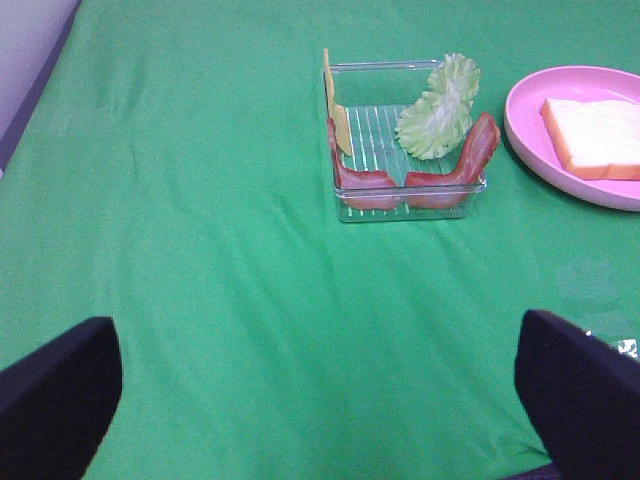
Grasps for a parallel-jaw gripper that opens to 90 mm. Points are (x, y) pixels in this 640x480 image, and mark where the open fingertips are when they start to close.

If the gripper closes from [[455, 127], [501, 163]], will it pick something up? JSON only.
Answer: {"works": false, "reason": "off_balance"}

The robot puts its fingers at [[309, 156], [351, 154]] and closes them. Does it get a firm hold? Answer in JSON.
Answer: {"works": true}

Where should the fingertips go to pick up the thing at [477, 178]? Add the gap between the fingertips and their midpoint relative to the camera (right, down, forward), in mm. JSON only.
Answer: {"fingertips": [[316, 145], [342, 144]], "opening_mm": 27, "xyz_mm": [11, -75, 504]}

